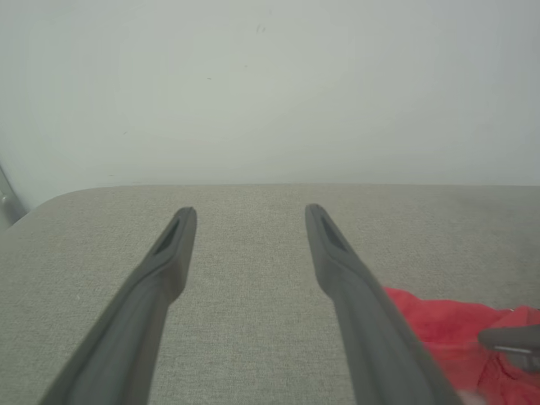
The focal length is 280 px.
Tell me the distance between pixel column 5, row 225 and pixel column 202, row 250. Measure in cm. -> 72.6 centimeters
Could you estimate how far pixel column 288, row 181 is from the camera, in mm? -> 710 millimeters
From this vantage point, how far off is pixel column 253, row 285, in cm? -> 29.9 centimeters
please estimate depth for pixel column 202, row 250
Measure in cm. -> 34.3 centimeters
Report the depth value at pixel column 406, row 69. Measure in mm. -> 577 millimeters
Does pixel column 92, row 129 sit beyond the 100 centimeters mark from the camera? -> no
